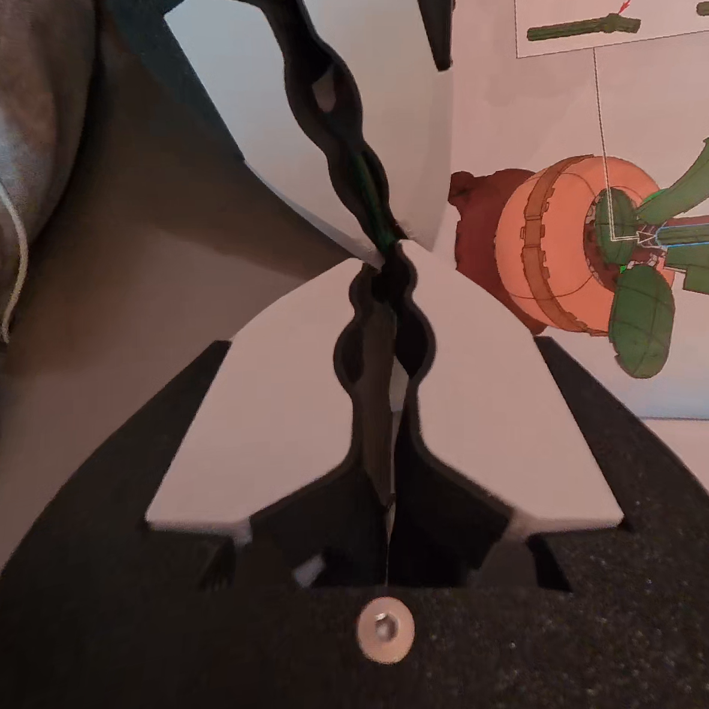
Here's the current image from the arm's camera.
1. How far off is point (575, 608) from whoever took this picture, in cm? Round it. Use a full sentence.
In camera coordinates, point (575, 608) has a depth of 5 cm.
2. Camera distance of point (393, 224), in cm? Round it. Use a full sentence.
The range from the camera to point (393, 224) is 14 cm.
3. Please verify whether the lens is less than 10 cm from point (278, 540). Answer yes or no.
yes
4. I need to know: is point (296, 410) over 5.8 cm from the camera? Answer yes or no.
yes
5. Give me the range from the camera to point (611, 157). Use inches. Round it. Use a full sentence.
The camera is separated from point (611, 157) by 5 in.
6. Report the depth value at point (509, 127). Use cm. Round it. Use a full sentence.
The range from the camera to point (509, 127) is 15 cm.
